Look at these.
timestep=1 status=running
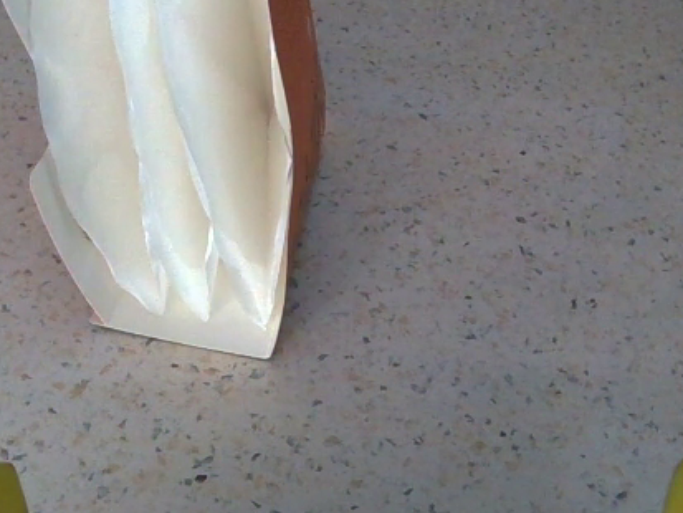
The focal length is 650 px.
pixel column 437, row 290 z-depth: 215 millimetres.
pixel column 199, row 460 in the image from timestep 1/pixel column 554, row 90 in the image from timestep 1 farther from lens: Pixel column 554, row 90 in the image from timestep 1.
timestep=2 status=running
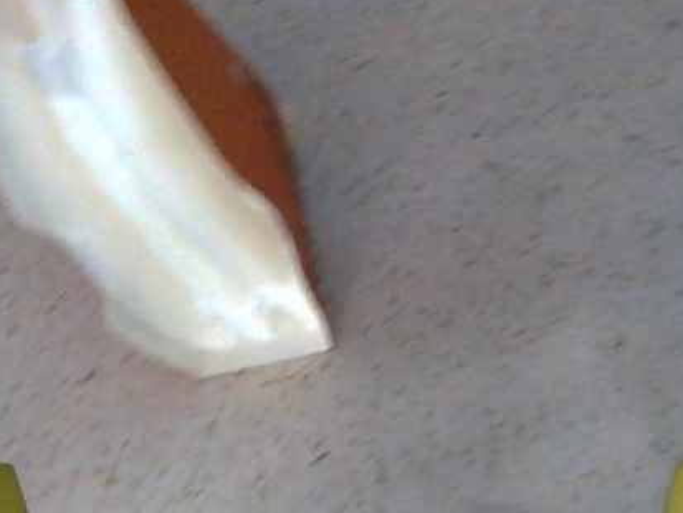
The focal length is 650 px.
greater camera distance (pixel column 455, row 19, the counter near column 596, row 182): Pixel column 455, row 19.
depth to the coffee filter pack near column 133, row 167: 176 millimetres.
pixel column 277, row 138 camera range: 270 millimetres.
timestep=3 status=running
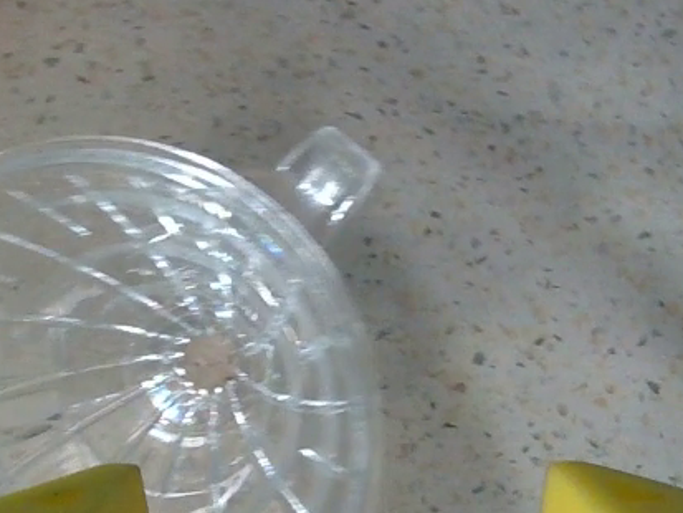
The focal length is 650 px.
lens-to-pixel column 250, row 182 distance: 196 millimetres.
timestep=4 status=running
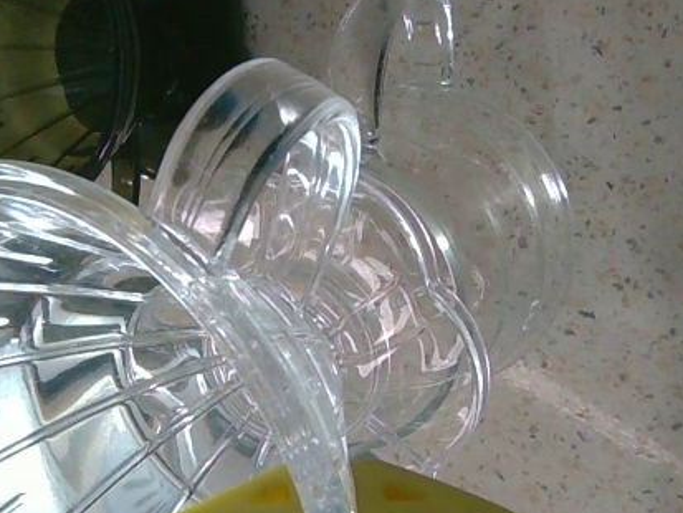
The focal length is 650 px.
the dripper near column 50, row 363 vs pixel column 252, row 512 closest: Pixel column 252, row 512.
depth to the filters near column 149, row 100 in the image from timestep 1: 152 millimetres.
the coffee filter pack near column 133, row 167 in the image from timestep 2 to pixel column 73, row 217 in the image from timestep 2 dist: 36 millimetres.
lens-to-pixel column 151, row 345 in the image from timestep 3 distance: 193 millimetres.
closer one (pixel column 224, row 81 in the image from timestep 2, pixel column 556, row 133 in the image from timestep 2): Pixel column 224, row 81 in the image from timestep 2.
